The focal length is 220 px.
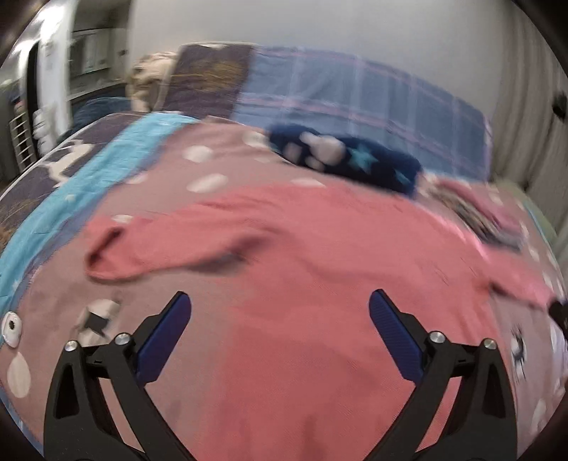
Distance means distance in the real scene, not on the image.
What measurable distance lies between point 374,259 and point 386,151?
0.265 metres

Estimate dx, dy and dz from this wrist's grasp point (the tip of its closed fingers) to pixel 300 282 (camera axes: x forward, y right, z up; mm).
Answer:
(105, 20, -24)

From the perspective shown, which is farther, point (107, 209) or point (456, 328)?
point (107, 209)

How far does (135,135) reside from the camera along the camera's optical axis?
0.491m

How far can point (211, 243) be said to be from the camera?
266mm

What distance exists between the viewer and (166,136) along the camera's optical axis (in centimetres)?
51.7

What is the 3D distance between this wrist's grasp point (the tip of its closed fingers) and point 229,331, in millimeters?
95

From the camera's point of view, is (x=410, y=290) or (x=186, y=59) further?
(x=186, y=59)

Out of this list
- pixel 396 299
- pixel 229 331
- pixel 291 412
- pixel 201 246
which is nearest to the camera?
pixel 291 412

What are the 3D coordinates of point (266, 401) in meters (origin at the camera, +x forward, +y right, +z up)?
(0.137, -0.013, -0.140)

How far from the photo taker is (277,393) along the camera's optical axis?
0.470 feet

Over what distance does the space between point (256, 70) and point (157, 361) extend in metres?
1.182

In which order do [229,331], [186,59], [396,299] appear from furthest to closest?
[186,59], [396,299], [229,331]

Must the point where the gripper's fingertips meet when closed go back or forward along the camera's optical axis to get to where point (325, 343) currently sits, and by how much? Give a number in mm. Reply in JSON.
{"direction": "forward", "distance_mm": 53}

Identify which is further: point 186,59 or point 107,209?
point 186,59

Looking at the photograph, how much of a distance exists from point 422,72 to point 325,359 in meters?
1.443

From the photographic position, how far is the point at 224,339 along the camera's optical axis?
0.583ft

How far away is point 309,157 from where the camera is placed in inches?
18.53

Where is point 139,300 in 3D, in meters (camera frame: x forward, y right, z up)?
(0.195, -0.159, -0.078)

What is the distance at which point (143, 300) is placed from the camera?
196 millimetres

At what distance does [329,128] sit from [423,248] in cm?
75.4

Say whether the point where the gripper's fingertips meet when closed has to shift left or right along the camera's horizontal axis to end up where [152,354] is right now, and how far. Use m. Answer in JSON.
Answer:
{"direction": "left", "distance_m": 0.050}

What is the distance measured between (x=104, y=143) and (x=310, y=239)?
0.654m

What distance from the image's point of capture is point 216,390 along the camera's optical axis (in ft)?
0.458

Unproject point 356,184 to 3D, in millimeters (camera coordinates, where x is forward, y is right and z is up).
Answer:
(435, 156, 97)

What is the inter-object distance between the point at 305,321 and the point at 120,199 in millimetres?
403

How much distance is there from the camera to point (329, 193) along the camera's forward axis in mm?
386
